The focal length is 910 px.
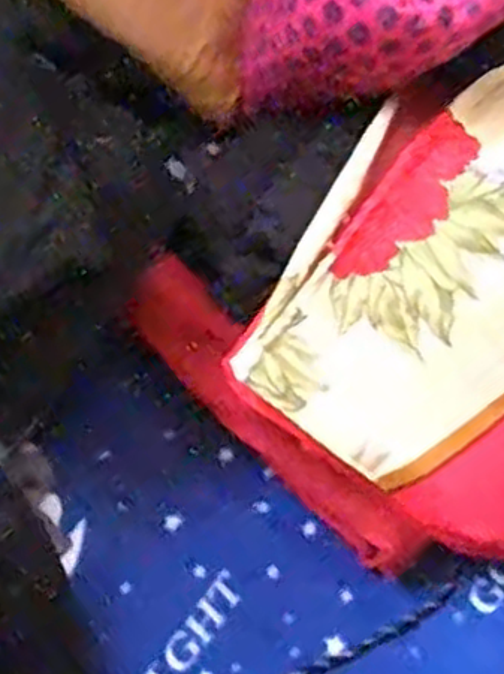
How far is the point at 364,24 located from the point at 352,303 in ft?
0.655

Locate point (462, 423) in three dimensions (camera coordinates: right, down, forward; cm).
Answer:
(13.9, 5.6, 63.0)

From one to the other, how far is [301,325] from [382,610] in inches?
8.10

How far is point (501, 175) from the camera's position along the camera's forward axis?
2.267 feet

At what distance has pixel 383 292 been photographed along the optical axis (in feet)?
2.069

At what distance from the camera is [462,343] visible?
641 mm

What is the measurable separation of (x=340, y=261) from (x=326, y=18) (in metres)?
0.186

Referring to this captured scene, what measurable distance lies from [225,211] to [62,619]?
0.324 m

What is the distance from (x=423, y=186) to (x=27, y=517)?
14.52 inches

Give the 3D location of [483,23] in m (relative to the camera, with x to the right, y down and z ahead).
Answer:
(0.167, -0.228, 0.670)

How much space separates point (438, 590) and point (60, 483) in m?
0.276

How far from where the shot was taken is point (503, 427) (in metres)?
0.642

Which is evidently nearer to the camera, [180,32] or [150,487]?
[150,487]

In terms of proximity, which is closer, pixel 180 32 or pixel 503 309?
pixel 503 309

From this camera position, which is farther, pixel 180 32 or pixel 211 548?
pixel 180 32

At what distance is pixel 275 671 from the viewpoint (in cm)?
61.8

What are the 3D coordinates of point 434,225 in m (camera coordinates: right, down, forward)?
(0.128, -0.080, 0.659)

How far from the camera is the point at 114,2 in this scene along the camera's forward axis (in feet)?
2.353

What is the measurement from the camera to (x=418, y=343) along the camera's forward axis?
63.1 cm

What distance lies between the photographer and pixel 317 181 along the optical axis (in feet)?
2.314

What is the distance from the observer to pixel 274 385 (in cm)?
60.1
